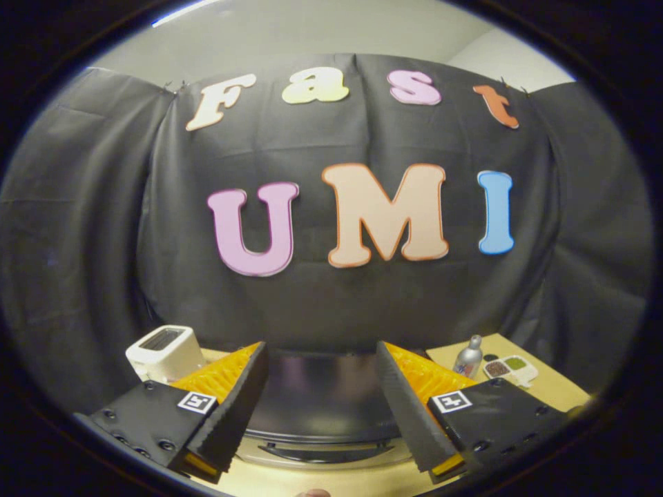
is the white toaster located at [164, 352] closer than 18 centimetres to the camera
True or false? False
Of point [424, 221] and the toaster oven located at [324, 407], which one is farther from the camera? Point [424, 221]
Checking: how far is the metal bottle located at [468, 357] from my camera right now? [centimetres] 36.5 centimetres
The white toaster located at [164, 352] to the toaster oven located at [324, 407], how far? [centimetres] 36.7 centimetres
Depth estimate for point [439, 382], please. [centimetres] 7.8 centimetres
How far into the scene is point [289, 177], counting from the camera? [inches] 24.7 inches
